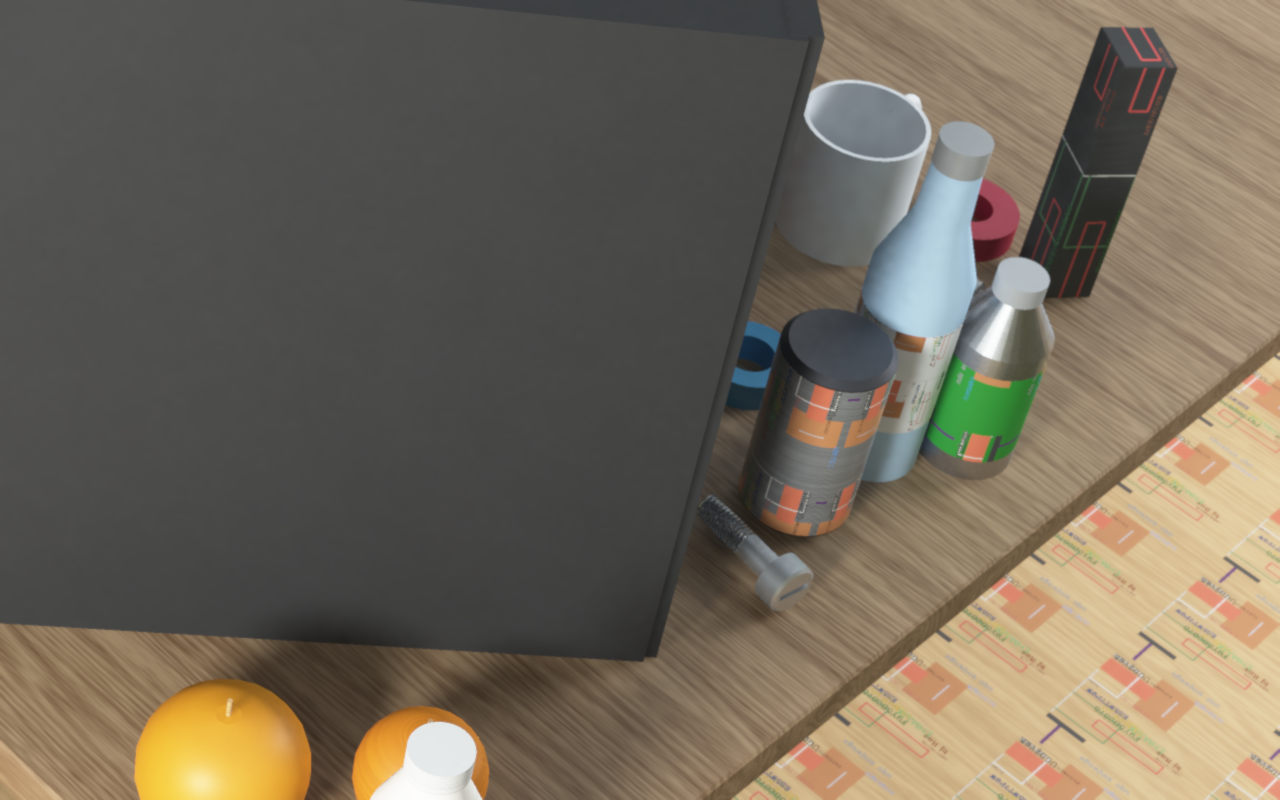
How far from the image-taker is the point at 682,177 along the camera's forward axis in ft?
3.86

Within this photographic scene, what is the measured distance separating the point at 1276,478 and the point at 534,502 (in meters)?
1.51

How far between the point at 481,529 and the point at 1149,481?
1.43m

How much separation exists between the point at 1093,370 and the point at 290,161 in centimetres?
66.2

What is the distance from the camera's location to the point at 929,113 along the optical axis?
181.4cm

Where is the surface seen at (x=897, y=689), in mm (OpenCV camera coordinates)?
(231, 259, 2360)

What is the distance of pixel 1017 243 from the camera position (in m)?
1.73

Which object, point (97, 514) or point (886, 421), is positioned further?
point (886, 421)

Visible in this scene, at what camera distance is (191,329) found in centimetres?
121.7

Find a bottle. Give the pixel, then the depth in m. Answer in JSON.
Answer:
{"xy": [992, 375], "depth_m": 1.496}

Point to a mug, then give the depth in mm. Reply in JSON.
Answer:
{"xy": [847, 186], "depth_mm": 1633}

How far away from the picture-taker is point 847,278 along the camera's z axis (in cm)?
166.8

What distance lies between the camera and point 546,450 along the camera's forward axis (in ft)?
4.23

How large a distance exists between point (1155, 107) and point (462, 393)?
1.791 ft

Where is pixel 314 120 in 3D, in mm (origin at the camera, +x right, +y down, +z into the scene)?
(-141, -121, 1139)

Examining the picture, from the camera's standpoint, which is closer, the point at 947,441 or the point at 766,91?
the point at 766,91

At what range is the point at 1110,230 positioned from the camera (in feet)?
5.44

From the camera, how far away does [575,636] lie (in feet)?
4.54

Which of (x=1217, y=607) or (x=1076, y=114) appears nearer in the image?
(x=1076, y=114)
